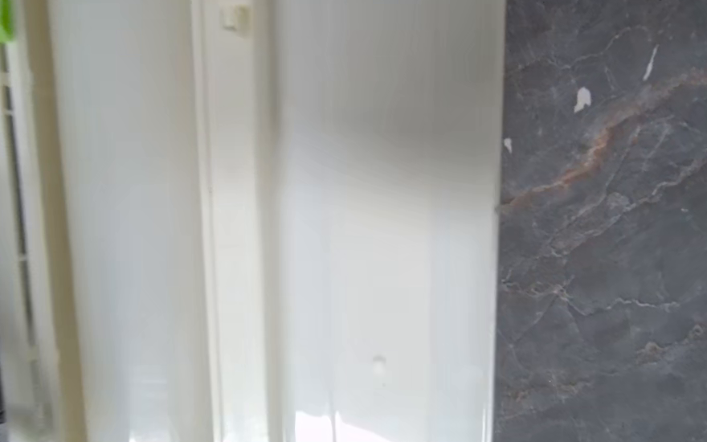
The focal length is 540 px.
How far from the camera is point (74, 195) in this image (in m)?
0.193

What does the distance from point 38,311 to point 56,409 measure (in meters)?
0.033

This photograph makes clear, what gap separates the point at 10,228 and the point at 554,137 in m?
0.217

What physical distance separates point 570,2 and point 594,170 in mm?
72

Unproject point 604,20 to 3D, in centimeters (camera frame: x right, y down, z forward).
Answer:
(11.4, -8.4, 24.0)

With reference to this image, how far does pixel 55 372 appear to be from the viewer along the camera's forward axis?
0.186 meters

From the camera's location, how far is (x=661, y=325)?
0.258 meters

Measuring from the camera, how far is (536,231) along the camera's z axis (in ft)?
0.829

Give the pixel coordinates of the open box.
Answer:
[380,165]

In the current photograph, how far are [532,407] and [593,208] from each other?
9.6cm

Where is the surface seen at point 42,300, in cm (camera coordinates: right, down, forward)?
(-10.1, 2.4, 18.1)

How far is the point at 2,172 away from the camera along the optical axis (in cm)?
17.4

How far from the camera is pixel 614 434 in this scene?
265 mm

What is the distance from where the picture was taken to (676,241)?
25.2 cm

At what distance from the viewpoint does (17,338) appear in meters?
0.183
